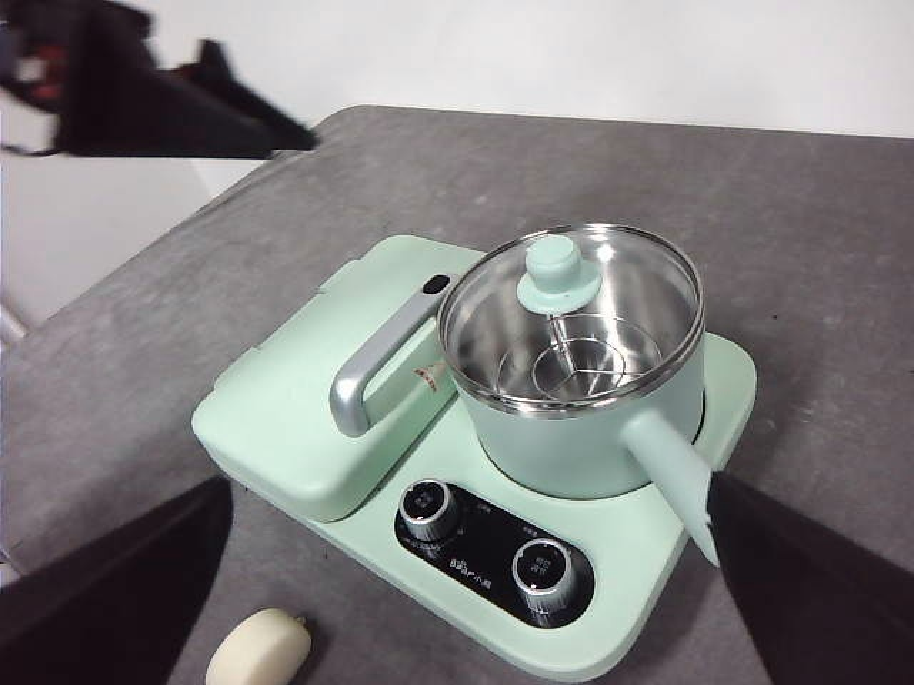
**To move the oblong bun toward the frame edge it is already nearest, should the wrist yaw right or left?**
right

**If the steamer were moved farther out on its current side of the gripper, which way would it go in the image, left or right?**
right

**Does moving the oblong bun to the image centre require decreasing its x-coordinate?**
no

**Camera's-eye view: which sideways move, right or left, would risk hitting the steamer?**
right

